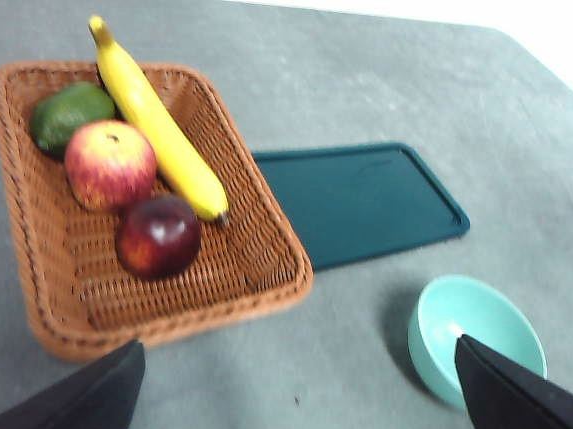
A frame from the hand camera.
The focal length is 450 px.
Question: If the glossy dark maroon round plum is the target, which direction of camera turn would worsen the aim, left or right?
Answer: right

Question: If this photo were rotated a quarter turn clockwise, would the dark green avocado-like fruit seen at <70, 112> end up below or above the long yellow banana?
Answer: above

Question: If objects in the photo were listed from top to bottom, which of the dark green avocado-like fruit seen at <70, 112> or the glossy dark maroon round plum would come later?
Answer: the glossy dark maroon round plum

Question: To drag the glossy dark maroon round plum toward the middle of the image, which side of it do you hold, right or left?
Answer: right

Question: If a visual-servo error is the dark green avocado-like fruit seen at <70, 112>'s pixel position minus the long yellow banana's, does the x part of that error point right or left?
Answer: left

